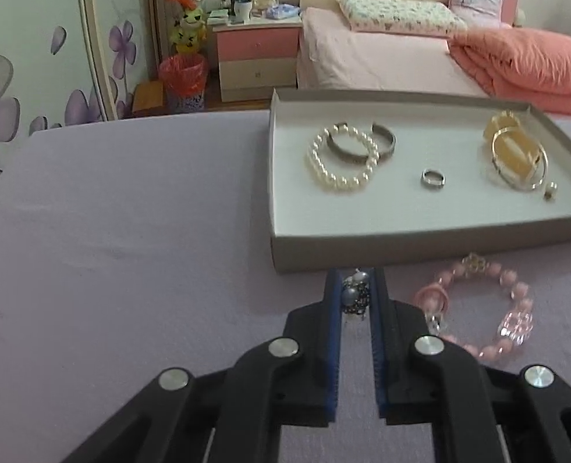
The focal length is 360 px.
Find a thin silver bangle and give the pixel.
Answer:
(523, 166)

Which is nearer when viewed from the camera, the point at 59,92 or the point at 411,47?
the point at 59,92

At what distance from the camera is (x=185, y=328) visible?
0.213 meters

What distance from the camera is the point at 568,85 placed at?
0.925 meters

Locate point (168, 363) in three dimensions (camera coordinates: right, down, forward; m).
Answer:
(-0.072, 0.079, 0.196)

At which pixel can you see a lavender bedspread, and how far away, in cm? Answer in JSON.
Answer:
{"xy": [95, 276], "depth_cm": 23.9}

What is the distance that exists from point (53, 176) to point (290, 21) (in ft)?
5.551

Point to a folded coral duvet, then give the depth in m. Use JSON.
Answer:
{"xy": [538, 70], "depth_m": 0.919}

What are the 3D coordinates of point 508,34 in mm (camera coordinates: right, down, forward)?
(855, -776, 1047)

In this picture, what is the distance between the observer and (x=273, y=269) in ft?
0.796

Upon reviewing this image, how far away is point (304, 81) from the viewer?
5.153ft

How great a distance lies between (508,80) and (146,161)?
1.216 meters

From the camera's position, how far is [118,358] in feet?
0.645

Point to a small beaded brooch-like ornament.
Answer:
(355,298)

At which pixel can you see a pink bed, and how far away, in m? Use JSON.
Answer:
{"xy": [386, 56], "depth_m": 1.317}

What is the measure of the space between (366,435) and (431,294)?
97 mm

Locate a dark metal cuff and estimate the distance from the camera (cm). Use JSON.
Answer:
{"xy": [363, 143], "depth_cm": 31.5}

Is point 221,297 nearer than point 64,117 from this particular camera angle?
Yes

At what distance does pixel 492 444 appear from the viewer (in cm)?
4.3

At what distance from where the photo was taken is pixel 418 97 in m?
0.360

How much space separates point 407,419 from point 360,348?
0.141 meters

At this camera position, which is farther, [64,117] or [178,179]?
[64,117]

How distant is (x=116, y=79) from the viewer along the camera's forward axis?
4.587 ft
